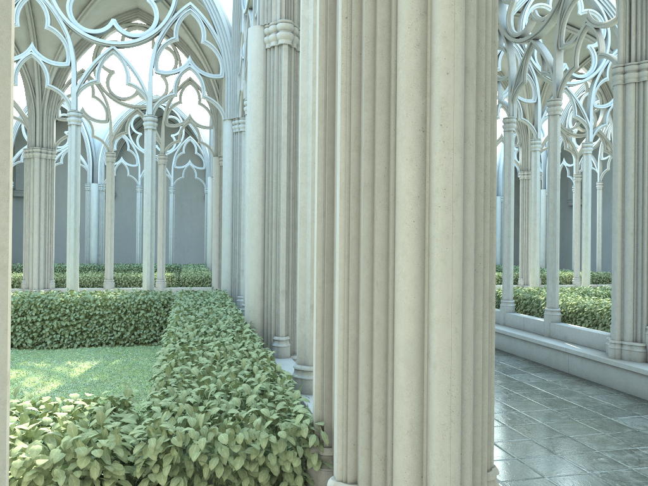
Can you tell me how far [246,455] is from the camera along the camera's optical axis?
262 centimetres

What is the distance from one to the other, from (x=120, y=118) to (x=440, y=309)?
74.2 ft

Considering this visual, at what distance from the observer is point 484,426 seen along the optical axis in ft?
7.66

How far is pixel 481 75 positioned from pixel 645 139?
5730mm

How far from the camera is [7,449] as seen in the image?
78.7 inches

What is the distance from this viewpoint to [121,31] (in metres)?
10.00

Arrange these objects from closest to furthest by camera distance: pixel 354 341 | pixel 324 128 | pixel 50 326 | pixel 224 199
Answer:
pixel 354 341 → pixel 324 128 → pixel 50 326 → pixel 224 199

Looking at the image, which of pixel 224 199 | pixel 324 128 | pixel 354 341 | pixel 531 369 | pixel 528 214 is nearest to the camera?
pixel 354 341

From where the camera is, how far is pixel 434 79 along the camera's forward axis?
2.09 meters

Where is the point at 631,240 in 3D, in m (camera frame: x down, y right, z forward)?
(-0.04, 3.84, 7.00)

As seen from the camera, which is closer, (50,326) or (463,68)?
(463,68)

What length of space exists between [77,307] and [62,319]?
0.95ft

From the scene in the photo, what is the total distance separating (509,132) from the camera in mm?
9999

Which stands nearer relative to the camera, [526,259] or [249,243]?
[249,243]

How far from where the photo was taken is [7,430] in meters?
2.00

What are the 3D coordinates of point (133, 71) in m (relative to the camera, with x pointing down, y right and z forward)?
(-3.08, -3.42, 10.06)

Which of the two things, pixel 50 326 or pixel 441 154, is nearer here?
pixel 441 154

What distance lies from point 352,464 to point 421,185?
1140 mm

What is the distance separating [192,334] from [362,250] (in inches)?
123

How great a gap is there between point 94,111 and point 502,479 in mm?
23091

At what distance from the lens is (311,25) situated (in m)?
4.42

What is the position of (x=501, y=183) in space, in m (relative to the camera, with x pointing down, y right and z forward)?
(-2.74, 8.13, 25.70)

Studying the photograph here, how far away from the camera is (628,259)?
7017mm
